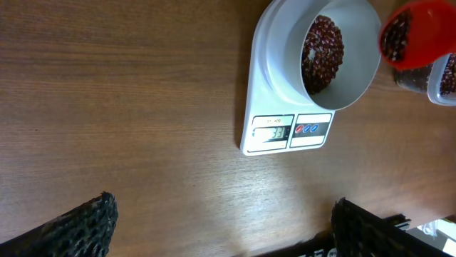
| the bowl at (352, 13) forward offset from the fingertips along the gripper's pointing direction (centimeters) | 22.2 |
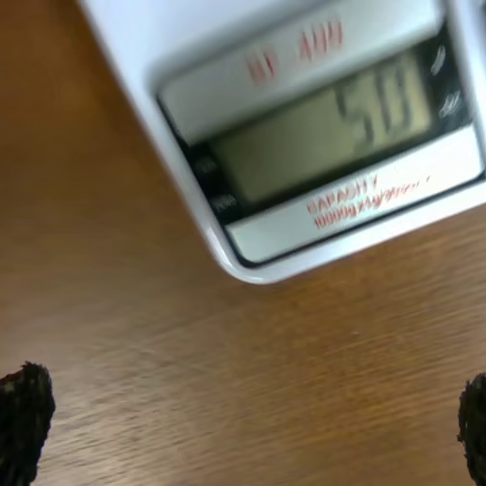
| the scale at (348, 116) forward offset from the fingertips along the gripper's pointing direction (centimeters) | 3.6 |
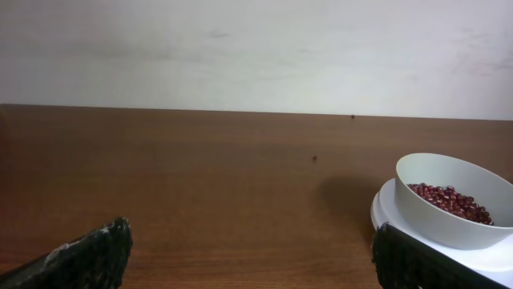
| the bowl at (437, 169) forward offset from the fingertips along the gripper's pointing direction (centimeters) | 20.7 |
